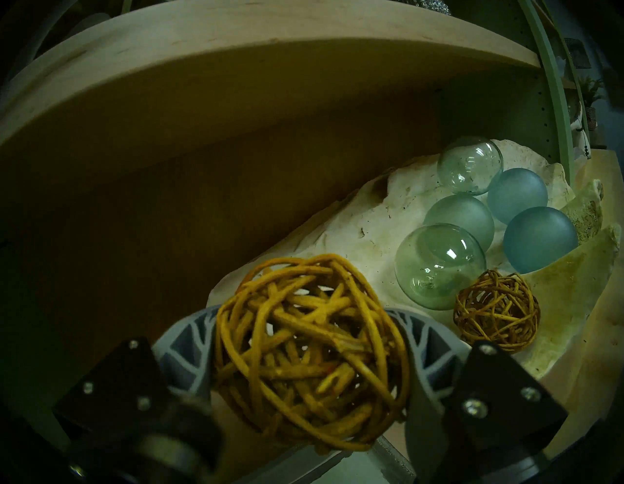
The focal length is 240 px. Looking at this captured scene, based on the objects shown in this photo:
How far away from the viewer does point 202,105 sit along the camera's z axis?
0.14 metres

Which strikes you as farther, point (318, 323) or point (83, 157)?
point (83, 157)

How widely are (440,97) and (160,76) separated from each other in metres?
0.65

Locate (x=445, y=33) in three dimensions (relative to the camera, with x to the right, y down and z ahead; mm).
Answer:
(104, -162, 147)

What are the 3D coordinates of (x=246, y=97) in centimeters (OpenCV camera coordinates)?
(-4.8, -10.7, 16.4)

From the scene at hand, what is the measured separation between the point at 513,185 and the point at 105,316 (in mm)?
631

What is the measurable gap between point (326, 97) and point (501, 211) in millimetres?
322

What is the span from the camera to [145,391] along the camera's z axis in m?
0.05

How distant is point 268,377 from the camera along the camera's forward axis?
7.4 centimetres

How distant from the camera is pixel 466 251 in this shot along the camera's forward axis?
0.25 meters

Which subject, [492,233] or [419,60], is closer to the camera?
[419,60]

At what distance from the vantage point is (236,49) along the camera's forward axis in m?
0.09

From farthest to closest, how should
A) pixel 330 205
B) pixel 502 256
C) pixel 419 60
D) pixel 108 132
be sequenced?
pixel 330 205 → pixel 502 256 → pixel 419 60 → pixel 108 132

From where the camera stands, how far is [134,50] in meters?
0.07

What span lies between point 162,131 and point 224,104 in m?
0.05

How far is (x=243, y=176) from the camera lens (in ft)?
1.17

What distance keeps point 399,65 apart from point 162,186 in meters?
0.32

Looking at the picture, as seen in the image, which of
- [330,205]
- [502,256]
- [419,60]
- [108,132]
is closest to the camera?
[108,132]

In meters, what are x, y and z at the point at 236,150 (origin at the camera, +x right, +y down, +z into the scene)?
(-0.113, -0.140, 0.346)

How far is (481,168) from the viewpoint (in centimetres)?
32.2

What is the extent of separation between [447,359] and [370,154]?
45.9cm

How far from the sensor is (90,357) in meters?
0.28
